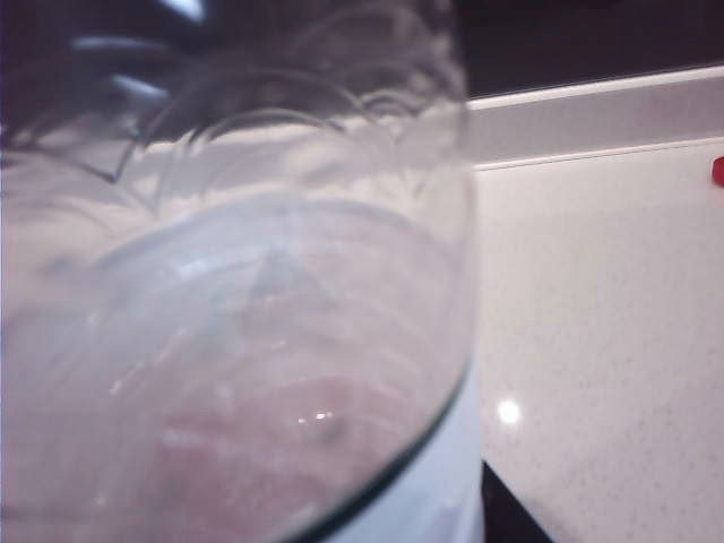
| distance the spot at (681,342) to the spot at (574,200) (m) | 0.168 |
| the spot at (535,384) depth value (m) | 0.233 |
| the spot at (694,474) depth (from camera) (m) | 0.183 |
